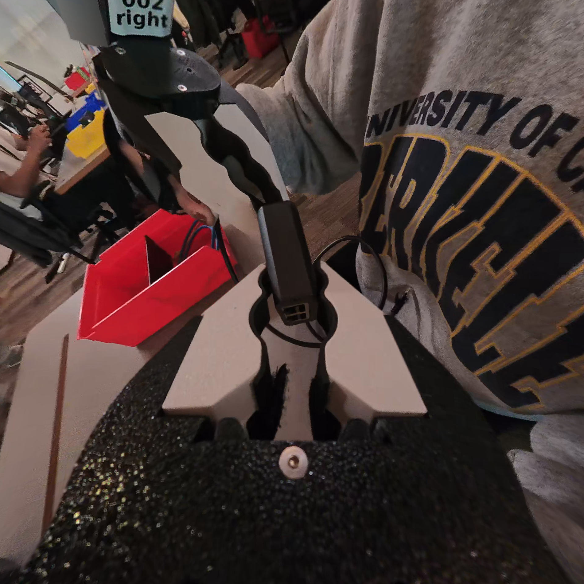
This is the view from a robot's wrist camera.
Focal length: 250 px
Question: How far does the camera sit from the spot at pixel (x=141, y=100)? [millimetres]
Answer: 149mm

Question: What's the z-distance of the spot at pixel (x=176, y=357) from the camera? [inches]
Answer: 3in

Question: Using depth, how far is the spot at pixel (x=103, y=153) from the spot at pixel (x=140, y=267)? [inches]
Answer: 50in

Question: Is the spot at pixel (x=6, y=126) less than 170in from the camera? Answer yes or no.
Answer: Yes

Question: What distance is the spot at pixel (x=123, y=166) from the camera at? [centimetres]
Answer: 19cm

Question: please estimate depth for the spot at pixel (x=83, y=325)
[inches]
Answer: 18in

